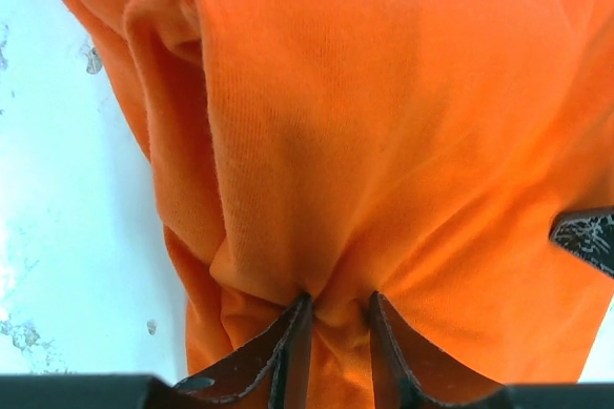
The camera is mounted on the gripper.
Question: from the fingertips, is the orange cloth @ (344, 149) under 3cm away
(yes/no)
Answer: no

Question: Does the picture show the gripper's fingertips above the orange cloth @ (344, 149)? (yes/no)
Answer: no

